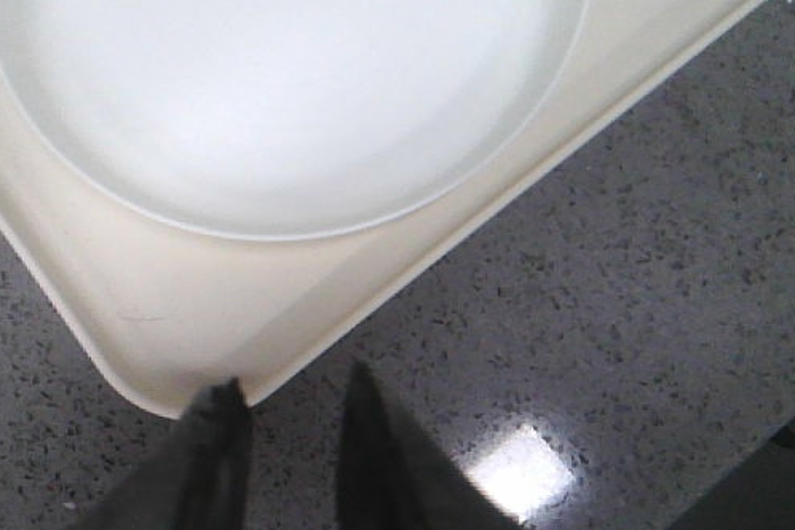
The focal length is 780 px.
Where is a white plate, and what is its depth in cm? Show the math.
Location: (254, 75)
Endpoints: (7, 77), (554, 77)
Apparent size = 554 - 7 = 547 px
Real size ≈ 16.8 cm
Distance = focal length · real size / apparent size = 780 · 16.8 / 547 = 24.0 cm
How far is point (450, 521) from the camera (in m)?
0.080
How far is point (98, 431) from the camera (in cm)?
23.2
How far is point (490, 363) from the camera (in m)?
0.225
